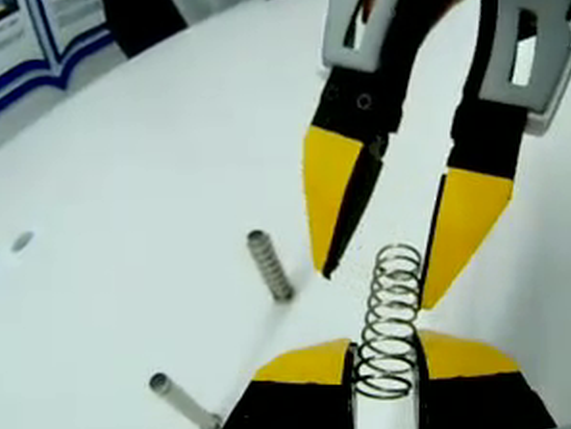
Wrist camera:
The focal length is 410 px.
Let me check the distance from the slim pin at column 183, row 401 to the ribbed pin at column 268, row 264.
1. 10 centimetres
2. 7 centimetres
=> 1. 10 centimetres
What's the z-distance of the ribbed pin at column 268, row 264 from the camera?
1. 8 centimetres
2. 46 centimetres
3. 25 centimetres
4. 14 centimetres
=> 3. 25 centimetres
Camera distance of the slim pin at column 183, row 401?
1. 19 centimetres
2. 9 centimetres
=> 1. 19 centimetres
Which is further into the scene, the point at column 450, row 14 or the point at column 241, row 4?
1. the point at column 450, row 14
2. the point at column 241, row 4
=> 2. the point at column 241, row 4
Can you tell how far the point at column 95, row 179 is from the camera?
1. 52 centimetres
2. 25 centimetres
=> 1. 52 centimetres
